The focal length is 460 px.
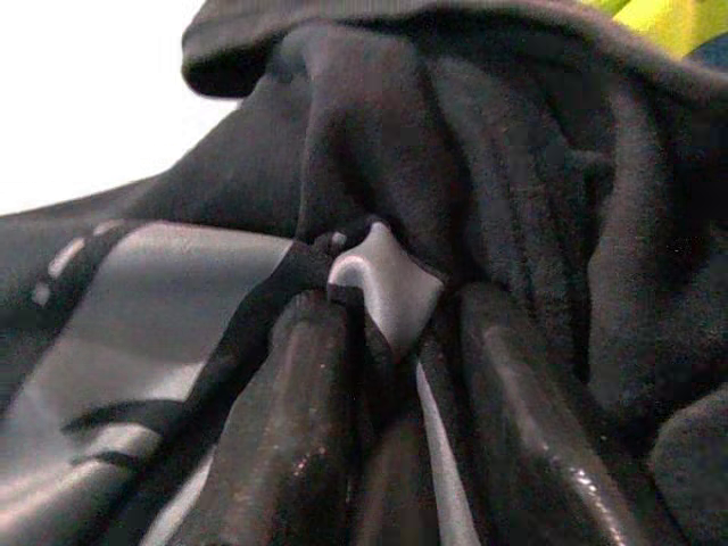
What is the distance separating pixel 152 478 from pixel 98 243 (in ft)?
0.151

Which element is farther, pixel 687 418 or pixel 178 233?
pixel 178 233

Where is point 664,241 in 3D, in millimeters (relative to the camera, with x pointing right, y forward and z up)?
(52, 78, 5)

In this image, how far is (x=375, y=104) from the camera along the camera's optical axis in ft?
0.297

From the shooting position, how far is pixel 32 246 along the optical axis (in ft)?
0.301

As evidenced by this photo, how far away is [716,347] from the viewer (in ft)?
0.240

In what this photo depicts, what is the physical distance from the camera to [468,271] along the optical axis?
9.2 cm

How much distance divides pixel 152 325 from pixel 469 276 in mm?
64

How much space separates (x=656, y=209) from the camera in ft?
0.258

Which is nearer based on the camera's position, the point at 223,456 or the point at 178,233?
the point at 223,456

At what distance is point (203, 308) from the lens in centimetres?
9.1

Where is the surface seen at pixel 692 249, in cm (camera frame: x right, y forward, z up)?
(5.7, 7.9, 0.4)

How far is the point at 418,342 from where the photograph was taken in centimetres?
8.2

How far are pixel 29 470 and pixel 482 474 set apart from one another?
79 mm

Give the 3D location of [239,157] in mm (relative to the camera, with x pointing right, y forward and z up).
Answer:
(-29, 105, 26)

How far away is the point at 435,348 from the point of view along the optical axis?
3.20 inches

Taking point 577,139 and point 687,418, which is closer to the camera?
point 687,418

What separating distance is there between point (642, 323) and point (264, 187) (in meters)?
0.078

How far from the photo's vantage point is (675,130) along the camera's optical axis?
0.078 meters

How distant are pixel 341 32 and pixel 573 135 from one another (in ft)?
0.179

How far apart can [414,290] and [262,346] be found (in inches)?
1.28
